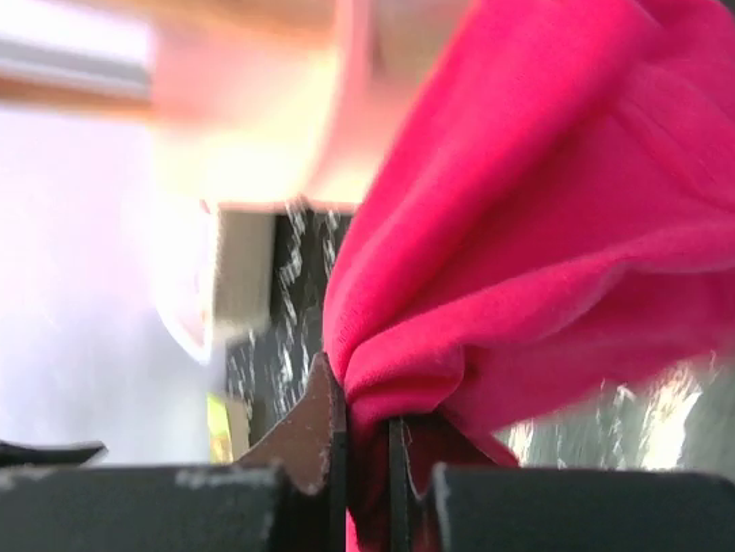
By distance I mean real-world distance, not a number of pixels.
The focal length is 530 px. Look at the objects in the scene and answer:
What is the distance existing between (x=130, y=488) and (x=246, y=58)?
357 mm

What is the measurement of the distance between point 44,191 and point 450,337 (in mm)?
854

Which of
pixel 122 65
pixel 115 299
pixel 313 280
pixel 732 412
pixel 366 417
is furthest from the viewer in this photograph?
pixel 115 299

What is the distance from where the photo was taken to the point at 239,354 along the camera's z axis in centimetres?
89.0

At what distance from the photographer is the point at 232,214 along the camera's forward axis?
2.269 ft

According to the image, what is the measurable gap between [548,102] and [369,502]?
98 millimetres

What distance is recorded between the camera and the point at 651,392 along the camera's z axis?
32.6 centimetres

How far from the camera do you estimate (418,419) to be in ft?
0.312

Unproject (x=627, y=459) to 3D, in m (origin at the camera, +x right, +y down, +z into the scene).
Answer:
(0.171, 0.120, 0.339)

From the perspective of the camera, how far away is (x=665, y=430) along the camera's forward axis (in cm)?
31.9

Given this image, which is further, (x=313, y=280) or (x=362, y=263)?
(x=313, y=280)

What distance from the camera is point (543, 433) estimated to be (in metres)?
0.394

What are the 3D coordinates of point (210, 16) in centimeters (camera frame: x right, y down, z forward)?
(-6.7, -11.0, 22.9)

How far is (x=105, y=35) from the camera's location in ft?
2.071

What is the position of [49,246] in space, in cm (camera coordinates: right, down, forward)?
(-47.7, -4.4, 80.2)

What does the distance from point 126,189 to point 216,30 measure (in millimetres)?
688

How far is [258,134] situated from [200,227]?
0.564 m

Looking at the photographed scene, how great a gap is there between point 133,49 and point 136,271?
402mm

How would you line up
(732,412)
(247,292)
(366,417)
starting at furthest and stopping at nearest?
(247,292)
(732,412)
(366,417)

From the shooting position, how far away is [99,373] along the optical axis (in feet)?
2.878

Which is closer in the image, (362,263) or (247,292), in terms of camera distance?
(362,263)

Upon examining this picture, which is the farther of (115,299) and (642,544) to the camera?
(115,299)

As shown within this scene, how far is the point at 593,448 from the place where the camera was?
359 millimetres
